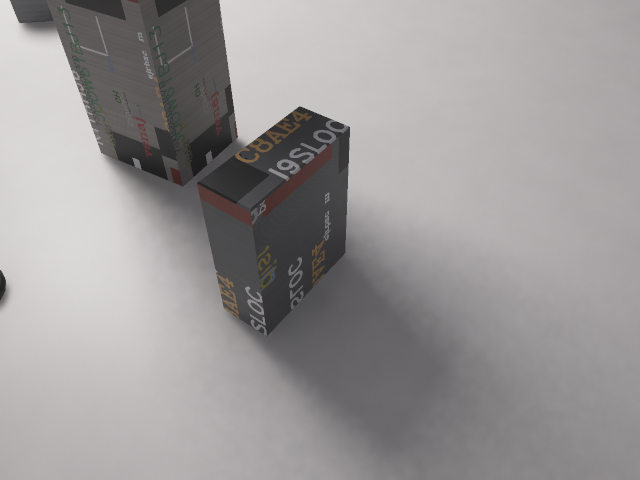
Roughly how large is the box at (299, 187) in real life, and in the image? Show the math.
Real span: about 9.3 cm
Edges: (217, 275), (349, 135)
Span in the image = sqrt((349 - 217)^2 + (275 - 135)^2) = 192 px
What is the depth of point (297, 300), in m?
0.300
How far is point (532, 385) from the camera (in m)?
0.269
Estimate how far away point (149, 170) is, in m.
0.376
